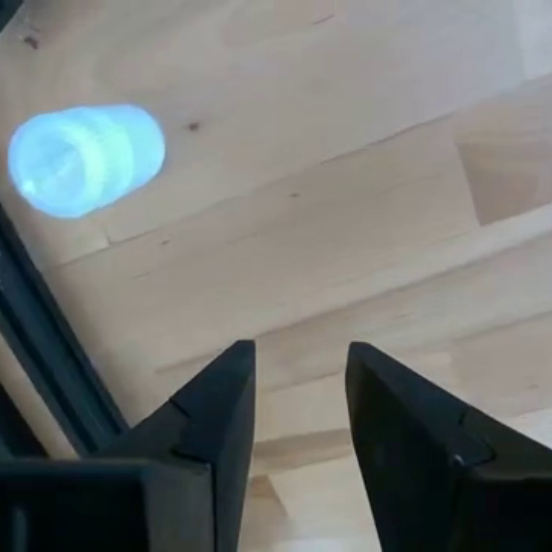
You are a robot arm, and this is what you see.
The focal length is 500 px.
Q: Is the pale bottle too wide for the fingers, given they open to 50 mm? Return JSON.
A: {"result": false}
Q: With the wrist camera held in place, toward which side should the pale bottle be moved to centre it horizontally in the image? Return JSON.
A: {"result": "right"}
